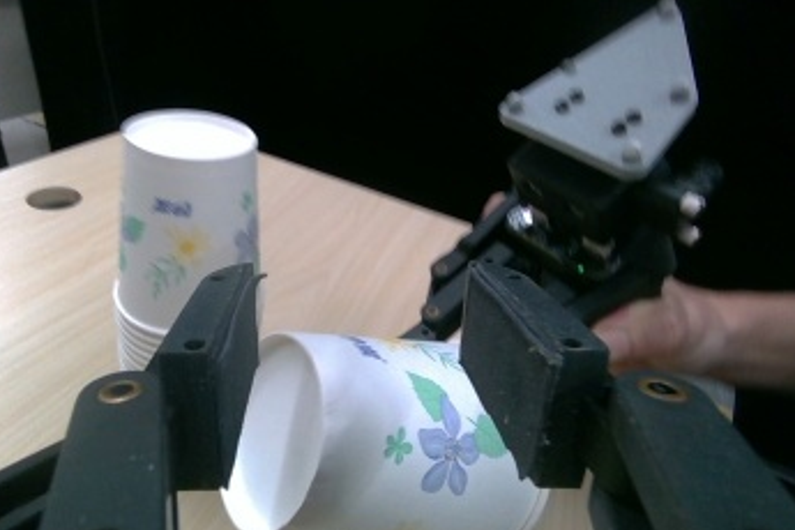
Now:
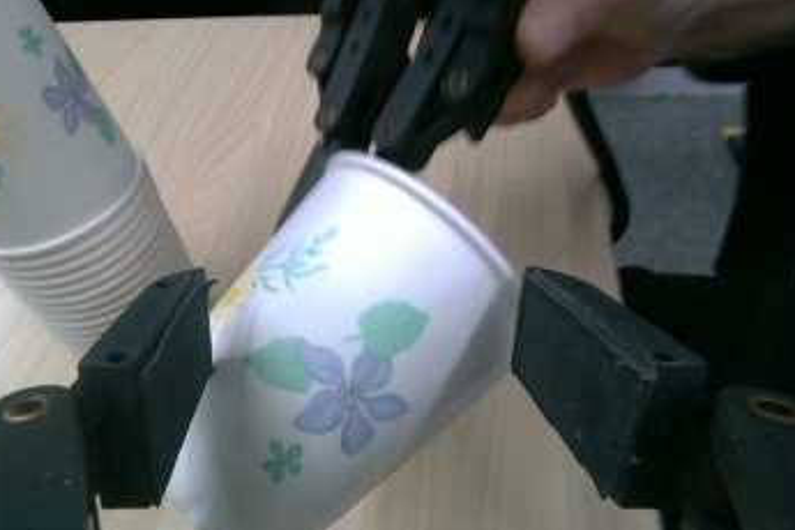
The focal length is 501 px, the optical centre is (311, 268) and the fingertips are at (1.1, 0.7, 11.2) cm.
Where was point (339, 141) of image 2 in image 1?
[434, 333]
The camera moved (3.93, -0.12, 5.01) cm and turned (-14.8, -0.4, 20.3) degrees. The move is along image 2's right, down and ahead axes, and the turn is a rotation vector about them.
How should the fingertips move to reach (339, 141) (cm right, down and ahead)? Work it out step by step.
Same point in image 1: (434, 333)
Lens distortion: small
Without the rotation = (434, 333) rotated by (14.8, 0.4, -20.3) degrees = (431, 157)
Disparity in x = 431 - 339 = 92 px
Pixels from centre = 431 - 311 = 120 px
Depth = (focal length · move right - pixels from centre · move ahead) / disparity = (501 · 3.93 - 120 · 5.01) / 92 = (1968.93 - 601.2) / 92 = 1367.73 / 92 = 14.9 cm
Right of the camera = (x - centre x) · depth / focal length = (339 - 311) · 14.9 / 501 = 0.8 cm
Down from the camera = (y - centre y) · depth / focal length = (141 - 268) · 14.9 / 501 = -3.8 cm
From the fingertips = (right, down, depth) - fingertips = (0.8, -3.8, 14.9) - (1.1, 0.7, 11.2) = (-0.3, -4.5, 3.7) cm
Between the fingers? no
